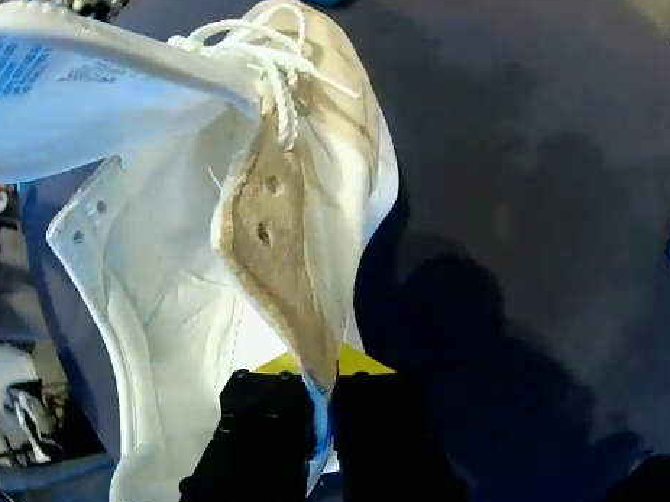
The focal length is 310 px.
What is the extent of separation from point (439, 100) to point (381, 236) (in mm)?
120

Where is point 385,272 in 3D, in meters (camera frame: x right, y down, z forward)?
(0.036, 0.016, 0.214)

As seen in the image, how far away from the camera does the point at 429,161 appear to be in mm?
212

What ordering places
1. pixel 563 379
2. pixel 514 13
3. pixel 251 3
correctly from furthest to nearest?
1. pixel 251 3
2. pixel 514 13
3. pixel 563 379

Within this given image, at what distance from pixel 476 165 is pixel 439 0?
0.620ft

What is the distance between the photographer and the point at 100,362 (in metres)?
0.290

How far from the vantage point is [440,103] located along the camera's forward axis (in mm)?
212

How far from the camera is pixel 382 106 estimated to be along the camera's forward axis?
0.737ft

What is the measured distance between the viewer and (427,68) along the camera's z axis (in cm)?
21.7

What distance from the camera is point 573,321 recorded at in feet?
0.565

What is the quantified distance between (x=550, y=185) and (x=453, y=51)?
0.142 m

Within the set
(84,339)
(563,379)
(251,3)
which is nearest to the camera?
(563,379)

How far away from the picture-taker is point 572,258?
177 millimetres

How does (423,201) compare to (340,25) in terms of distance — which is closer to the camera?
(423,201)

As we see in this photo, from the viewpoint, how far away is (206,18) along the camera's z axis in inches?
11.77

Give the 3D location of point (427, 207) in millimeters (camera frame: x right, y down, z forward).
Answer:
(66, -30, 210)

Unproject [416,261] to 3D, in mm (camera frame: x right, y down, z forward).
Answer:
(57, 8, 209)

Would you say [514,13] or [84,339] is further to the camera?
[84,339]

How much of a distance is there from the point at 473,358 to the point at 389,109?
200 millimetres

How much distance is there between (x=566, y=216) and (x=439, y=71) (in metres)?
0.156

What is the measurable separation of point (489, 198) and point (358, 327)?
0.437 ft

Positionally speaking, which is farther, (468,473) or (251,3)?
(251,3)

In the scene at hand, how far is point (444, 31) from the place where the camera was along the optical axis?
21.4cm
